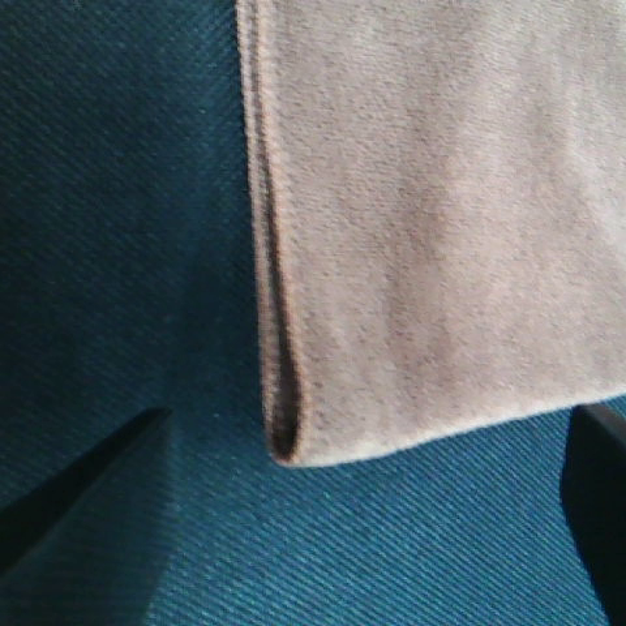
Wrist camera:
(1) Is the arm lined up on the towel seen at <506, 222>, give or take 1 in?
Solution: No
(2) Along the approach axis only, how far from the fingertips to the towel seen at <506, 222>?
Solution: 8.3 cm
